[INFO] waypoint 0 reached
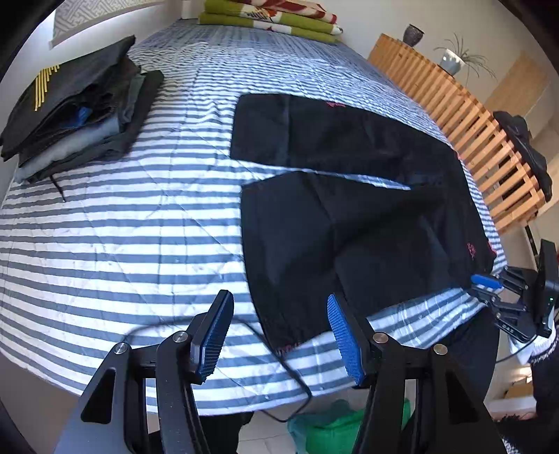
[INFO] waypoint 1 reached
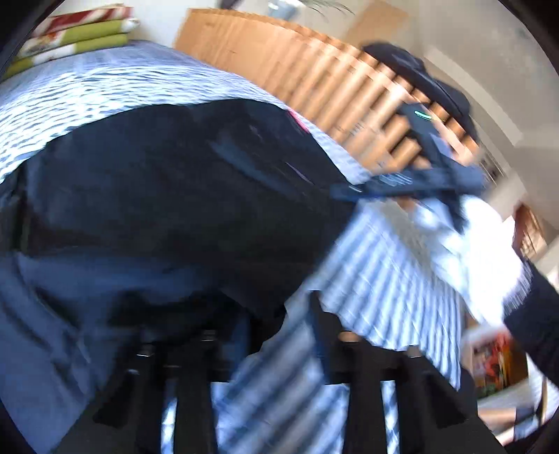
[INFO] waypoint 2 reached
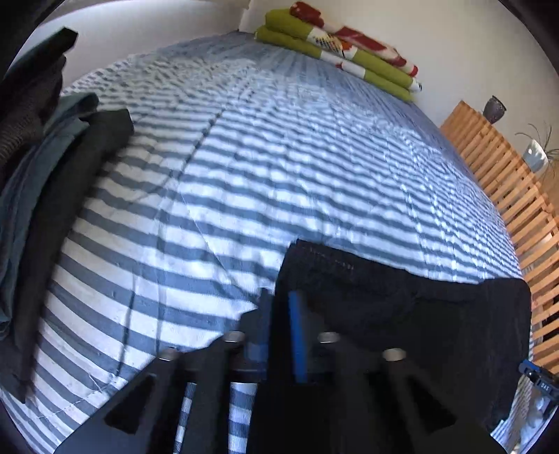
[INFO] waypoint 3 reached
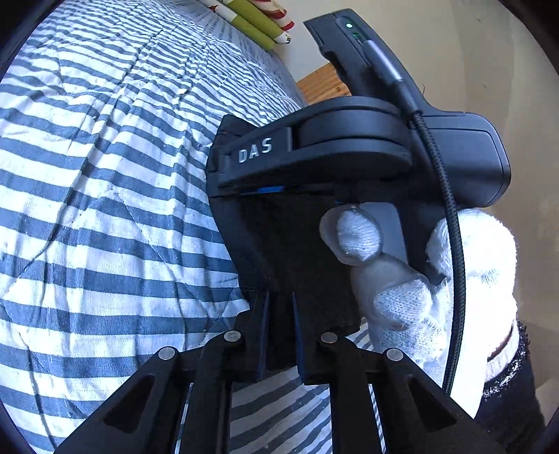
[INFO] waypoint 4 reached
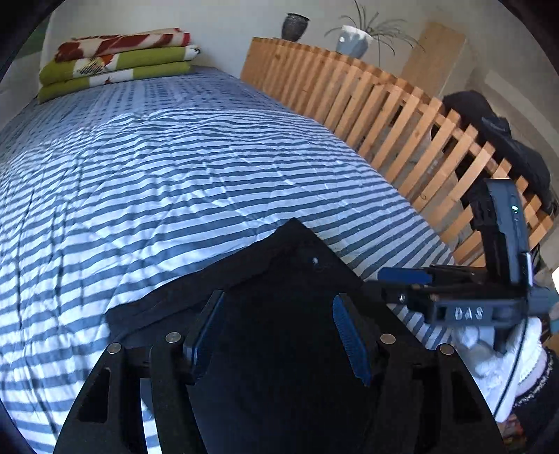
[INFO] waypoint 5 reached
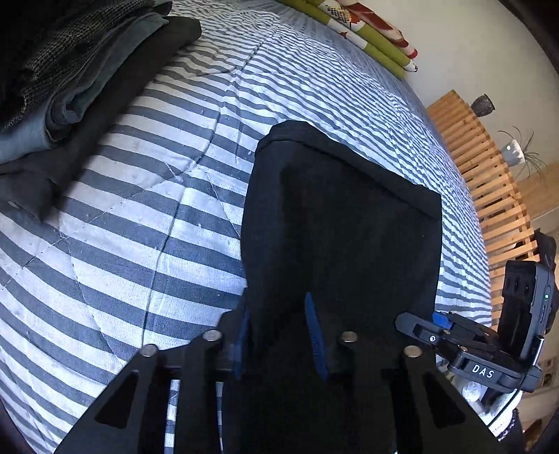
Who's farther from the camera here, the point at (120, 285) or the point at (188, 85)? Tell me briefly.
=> I think the point at (188, 85).
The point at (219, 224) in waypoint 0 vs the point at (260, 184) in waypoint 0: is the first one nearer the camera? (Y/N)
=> Y.
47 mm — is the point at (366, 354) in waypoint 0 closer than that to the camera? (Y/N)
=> N.
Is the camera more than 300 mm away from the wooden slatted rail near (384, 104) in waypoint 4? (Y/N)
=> Y.
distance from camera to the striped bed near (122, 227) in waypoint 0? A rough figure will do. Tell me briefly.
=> About 207 mm.
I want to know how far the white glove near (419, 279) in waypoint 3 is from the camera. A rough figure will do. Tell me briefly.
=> Somewhere near 76 mm.
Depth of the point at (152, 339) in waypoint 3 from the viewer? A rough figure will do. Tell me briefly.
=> The camera is 89 mm from the point at (152, 339) in waypoint 3.
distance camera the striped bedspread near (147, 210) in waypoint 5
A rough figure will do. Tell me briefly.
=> The camera is 100 mm from the striped bedspread near (147, 210) in waypoint 5.
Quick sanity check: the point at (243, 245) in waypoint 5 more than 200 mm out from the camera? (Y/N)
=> N.
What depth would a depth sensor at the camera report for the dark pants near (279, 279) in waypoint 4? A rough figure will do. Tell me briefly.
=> It's 188 mm away.
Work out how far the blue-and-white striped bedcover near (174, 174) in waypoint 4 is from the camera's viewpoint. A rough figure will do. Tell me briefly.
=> 243 mm.
